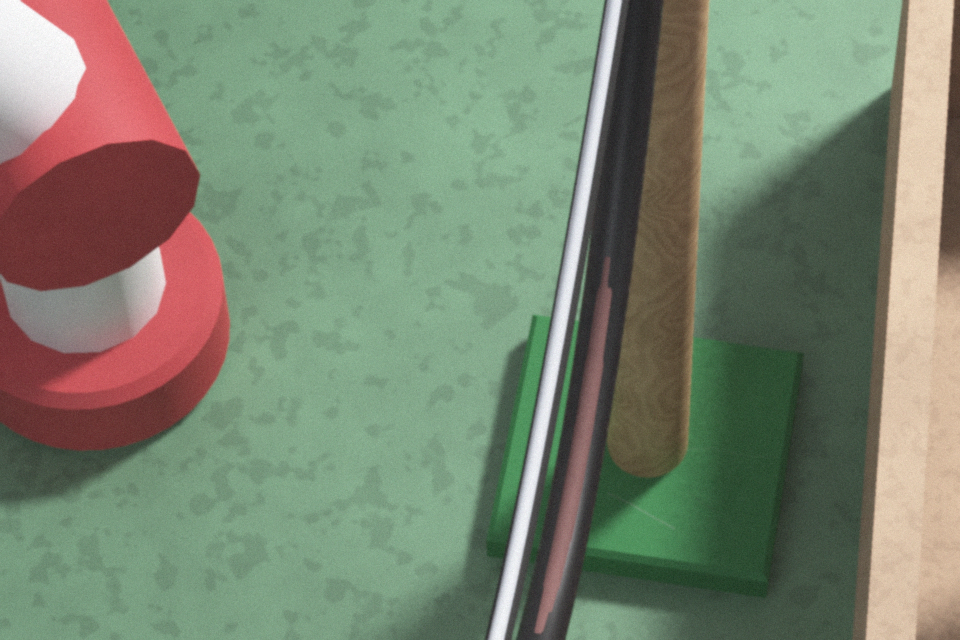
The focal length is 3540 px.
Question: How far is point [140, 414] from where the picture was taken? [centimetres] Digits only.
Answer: 116.6

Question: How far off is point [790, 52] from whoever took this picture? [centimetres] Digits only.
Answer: 126.2

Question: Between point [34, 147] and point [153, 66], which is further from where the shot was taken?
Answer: point [153, 66]

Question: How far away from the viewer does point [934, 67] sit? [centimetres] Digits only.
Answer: 111.0

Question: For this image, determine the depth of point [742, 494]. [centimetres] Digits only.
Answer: 115.1

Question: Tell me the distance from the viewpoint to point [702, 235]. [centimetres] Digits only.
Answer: 122.2

